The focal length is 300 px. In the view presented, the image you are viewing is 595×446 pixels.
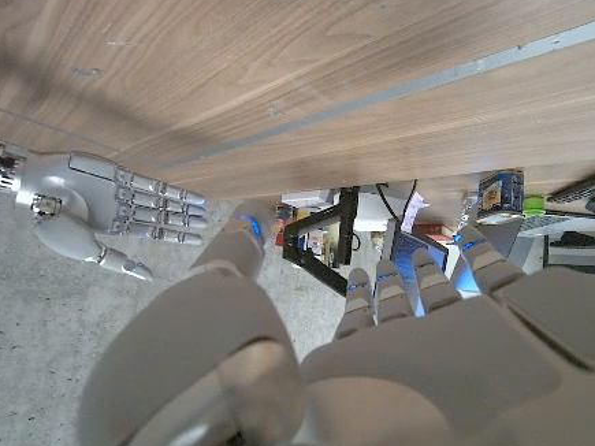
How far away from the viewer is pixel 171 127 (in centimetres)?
51.2

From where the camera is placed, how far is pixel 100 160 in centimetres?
40.5

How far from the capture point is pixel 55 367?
0.751m

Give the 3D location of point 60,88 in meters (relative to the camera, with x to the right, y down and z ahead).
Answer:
(-0.312, -0.163, 0.446)

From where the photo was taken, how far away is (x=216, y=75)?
0.357m

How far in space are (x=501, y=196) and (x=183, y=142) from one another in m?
0.602

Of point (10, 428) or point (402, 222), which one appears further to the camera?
point (10, 428)

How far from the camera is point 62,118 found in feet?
1.790

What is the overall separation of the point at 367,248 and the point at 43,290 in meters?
1.383

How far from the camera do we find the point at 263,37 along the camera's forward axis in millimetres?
289

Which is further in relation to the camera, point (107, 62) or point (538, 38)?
point (107, 62)

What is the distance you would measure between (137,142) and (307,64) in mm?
424

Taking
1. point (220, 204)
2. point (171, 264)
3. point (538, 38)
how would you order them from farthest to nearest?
point (220, 204), point (171, 264), point (538, 38)

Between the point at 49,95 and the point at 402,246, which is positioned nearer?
the point at 49,95

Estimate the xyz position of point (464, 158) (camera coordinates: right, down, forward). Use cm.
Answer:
(25.8, -9.1, 45.0)

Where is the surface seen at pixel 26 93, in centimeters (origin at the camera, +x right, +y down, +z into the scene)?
(-38.1, -16.6, 48.0)

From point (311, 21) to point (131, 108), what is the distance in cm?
32.2

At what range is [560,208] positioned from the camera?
2.384ft

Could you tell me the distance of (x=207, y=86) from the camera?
1.252 ft

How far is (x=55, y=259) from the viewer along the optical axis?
2.516 ft

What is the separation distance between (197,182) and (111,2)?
0.560 meters

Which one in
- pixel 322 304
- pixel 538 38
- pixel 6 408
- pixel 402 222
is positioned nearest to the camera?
pixel 538 38

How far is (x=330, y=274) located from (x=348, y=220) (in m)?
0.206
